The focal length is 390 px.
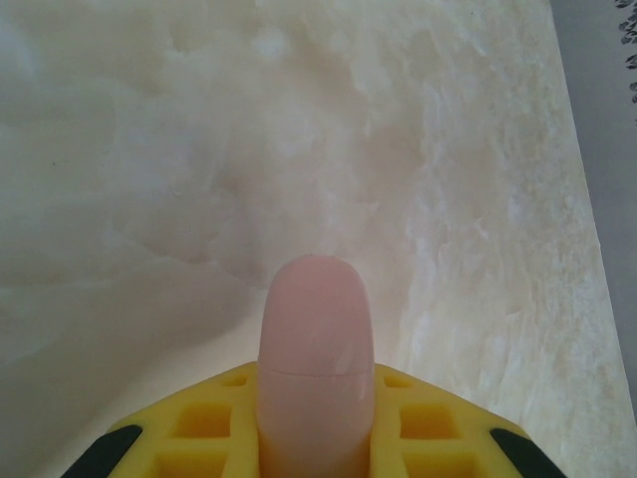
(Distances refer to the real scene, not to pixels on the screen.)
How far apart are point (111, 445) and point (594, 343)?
1.380 feet

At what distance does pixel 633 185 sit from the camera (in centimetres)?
41.5

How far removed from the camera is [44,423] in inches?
3.44

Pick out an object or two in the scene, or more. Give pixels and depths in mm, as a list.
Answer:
- pale marbled table [149,149]: 108 mm

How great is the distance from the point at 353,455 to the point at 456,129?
20.2 cm

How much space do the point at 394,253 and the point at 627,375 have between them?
48.6cm

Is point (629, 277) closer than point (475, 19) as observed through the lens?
No

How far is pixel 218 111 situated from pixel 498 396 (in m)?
0.217

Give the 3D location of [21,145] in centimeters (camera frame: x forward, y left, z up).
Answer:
(8.9, 6.7, 2.2)

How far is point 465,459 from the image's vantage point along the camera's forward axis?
0.187ft

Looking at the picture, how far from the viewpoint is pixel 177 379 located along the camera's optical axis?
0.353 ft

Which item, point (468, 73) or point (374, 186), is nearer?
point (374, 186)

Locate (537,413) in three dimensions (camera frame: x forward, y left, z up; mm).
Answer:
(261, -152, -115)

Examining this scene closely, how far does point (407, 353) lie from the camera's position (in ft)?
0.573

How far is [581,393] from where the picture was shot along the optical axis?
1.047 ft

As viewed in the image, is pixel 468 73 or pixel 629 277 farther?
pixel 629 277

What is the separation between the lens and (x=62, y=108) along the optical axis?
95mm

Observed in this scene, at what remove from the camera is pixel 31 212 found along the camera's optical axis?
89 millimetres
